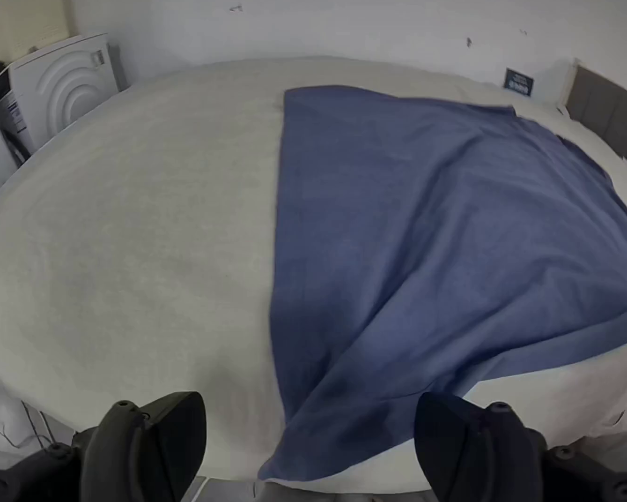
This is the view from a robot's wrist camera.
Let me know the depth of the surface at [292, 408].
(a) 119 millimeters (b) 171 millimeters
Answer: a
Taking depth into account, what's the distance between the surface at [439, 233] and the surface at [470, 363]?
(a) 98 millimeters (b) 47 millimeters
Answer: a
depth of the surface at [249, 311]
(a) 153 millimeters (b) 86 millimeters (c) 48 millimeters
Answer: a
Please estimate how far the surface at [249, 311] lies from the surface at [150, 273].
(a) 26 millimeters (b) 47 millimeters (c) 84 millimeters (d) 15 millimeters
Answer: c
how far between the surface at [292, 408] and the surface at [166, 171]
(a) 458 millimeters (b) 788 millimeters (c) 267 millimeters
Answer: c
Is the surface at [166, 171] less than 120 millimeters from the camera?
(a) No (b) Yes
Answer: a
Let me know the depth of the surface at [470, 363].
(a) 37 millimeters (b) 148 millimeters (c) 74 millimeters
Answer: b
